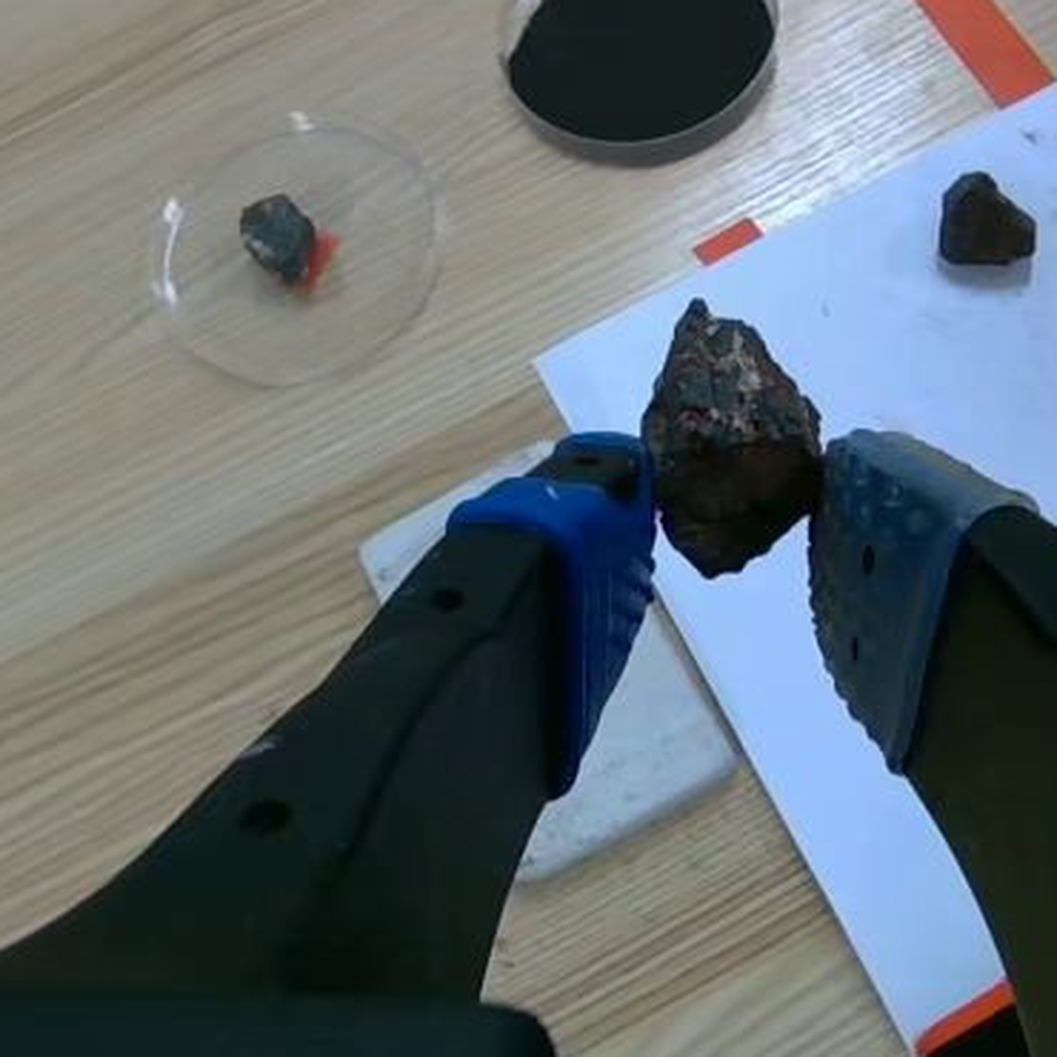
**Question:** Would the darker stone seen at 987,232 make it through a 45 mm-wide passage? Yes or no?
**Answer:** Yes

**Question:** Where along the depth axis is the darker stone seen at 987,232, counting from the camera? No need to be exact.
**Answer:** 12 in

